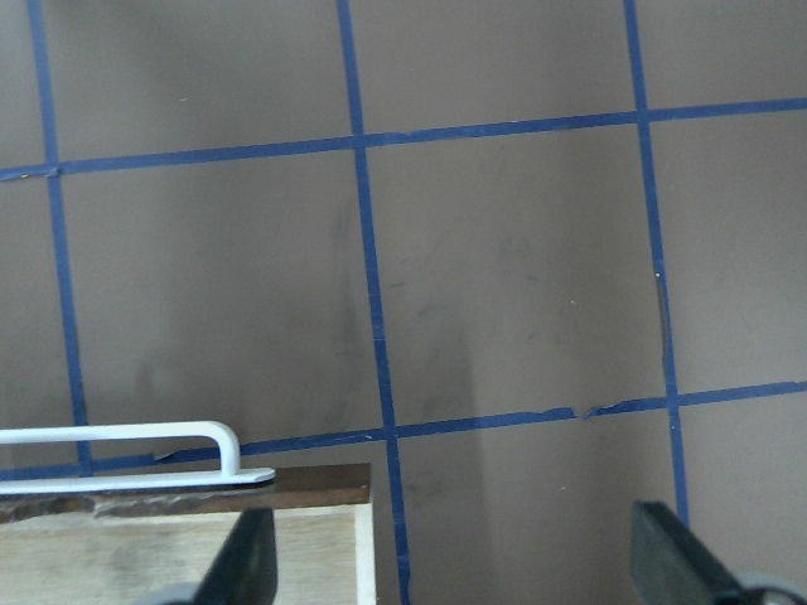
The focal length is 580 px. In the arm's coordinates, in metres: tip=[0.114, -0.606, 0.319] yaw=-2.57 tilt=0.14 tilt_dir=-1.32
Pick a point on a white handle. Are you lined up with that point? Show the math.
White handle: at (211, 429)
Where the gripper would land: (405, 391)
Error right in the picture ≈ -0.115 m
Error up in the picture ≈ -0.003 m
Picture right, in the arm's axes = (cos(yaw), sin(yaw)) = (cos(-2.57), sin(-2.57)) = (-0.841, -0.541)
Picture up, in the arm's axes = (-sin(yaw), cos(yaw)) = (0.541, -0.841)
Move = error right * picture right + error up * picture up = -0.115 * (-0.841, -0.541) + (-0.003) * (0.541, -0.841) = (0.095, 0.065) m
New position = tip + move = (0.114, -0.606) + (0.095, 0.065) = (0.209, -0.541) m
Distance to move = sqrt(0.095^2 + 0.065^2) = 0.115 m
Lined up (within 0.02 m)? 0.115 >= 0.02, so no
